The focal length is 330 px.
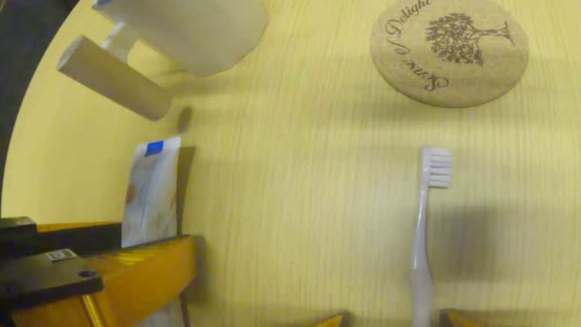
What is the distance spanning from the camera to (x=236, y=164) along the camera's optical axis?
168mm

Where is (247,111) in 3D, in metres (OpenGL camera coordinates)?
(-0.025, 0.032, -0.174)

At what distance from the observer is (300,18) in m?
0.180

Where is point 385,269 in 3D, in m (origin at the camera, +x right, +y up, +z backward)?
(0.039, -0.052, -0.127)

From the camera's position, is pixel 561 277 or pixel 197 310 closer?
pixel 561 277

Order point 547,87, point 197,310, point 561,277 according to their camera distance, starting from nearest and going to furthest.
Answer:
point 561,277 → point 547,87 → point 197,310

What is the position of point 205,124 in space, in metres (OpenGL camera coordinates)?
(-0.051, 0.025, -0.183)

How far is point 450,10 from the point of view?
0.141 metres

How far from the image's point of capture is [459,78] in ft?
0.426

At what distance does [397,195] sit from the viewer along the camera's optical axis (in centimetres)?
13.3

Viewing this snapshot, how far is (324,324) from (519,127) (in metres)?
0.134

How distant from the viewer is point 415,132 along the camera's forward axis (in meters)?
0.136

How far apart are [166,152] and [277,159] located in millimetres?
60

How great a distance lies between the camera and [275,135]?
163 millimetres

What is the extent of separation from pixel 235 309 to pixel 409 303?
0.291 feet

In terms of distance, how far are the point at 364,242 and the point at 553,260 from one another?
8.7 centimetres

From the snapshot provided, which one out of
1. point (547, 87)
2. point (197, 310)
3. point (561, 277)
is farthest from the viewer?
point (197, 310)

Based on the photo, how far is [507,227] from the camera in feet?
0.361

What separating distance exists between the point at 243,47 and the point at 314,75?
0.168 ft

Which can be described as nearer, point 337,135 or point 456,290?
point 456,290

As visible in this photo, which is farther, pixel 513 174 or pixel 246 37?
pixel 246 37

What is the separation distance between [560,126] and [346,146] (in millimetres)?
104

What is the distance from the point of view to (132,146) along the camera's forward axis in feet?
0.675
